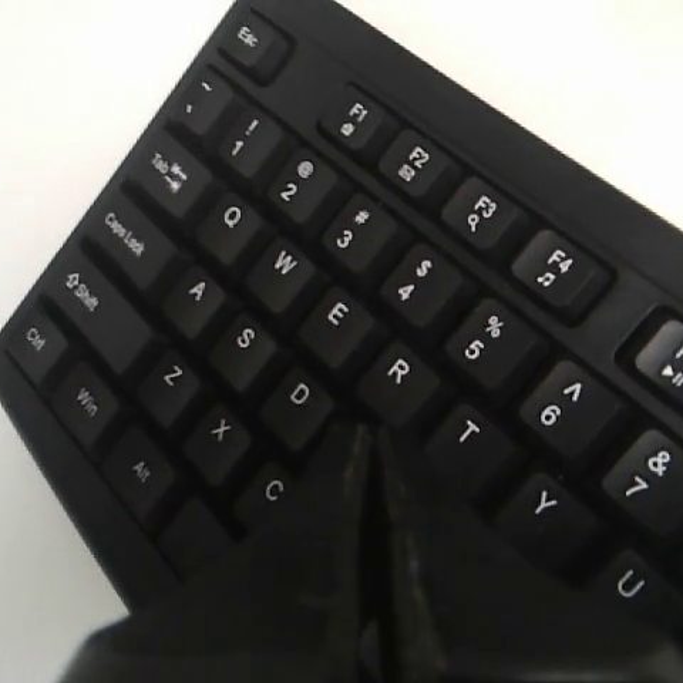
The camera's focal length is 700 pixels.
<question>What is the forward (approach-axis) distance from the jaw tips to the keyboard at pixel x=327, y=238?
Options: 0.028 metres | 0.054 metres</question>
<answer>0.054 metres</answer>
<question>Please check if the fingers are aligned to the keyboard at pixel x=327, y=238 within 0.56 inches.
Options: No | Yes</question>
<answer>No</answer>
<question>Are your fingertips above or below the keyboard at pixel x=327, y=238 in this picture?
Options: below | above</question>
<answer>below</answer>
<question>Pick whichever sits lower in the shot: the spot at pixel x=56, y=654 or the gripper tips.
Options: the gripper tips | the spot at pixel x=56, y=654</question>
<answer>the spot at pixel x=56, y=654</answer>
